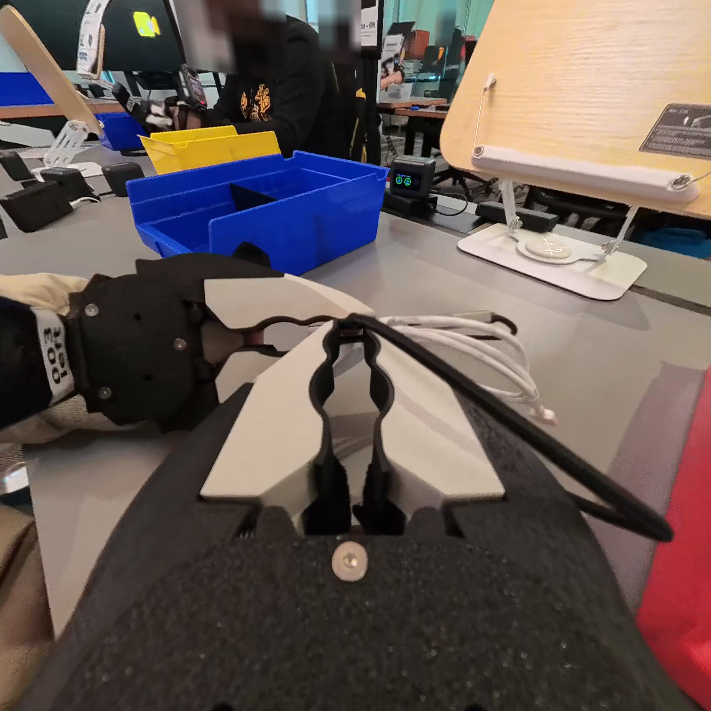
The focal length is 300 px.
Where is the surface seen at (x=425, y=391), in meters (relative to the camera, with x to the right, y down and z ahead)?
(0.021, 0.011, 0.091)

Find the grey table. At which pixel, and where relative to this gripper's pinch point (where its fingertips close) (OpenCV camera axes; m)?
[442,277], offset (0.120, -0.092, 0.255)

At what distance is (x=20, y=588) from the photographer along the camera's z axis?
19.8 cm

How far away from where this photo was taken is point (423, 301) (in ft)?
1.194

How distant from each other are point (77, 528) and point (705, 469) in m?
0.371

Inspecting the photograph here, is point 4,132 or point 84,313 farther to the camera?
point 4,132

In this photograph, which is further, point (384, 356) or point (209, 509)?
point (384, 356)

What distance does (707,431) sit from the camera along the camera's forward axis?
0.645 ft

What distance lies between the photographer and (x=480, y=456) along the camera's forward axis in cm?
7.2

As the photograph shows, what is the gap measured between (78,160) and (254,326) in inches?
56.55

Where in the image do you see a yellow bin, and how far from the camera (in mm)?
(211,146), 731 mm

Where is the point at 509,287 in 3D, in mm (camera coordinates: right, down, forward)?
(199, -88, 387)

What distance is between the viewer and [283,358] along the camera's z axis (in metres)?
0.106

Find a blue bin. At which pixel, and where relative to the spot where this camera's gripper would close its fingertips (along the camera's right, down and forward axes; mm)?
[292,227], offset (-73, -136, 200)

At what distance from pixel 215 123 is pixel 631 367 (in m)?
1.221

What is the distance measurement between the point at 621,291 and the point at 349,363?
0.396m

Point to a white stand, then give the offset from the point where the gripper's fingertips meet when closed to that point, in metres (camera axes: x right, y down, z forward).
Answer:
(489, 244), offset (0.214, -0.162, 0.322)

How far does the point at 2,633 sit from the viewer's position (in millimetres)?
182

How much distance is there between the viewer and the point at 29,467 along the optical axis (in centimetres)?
21.1

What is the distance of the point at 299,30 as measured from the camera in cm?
96.2

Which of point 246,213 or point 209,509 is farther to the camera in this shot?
point 246,213

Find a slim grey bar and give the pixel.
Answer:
(471, 316)
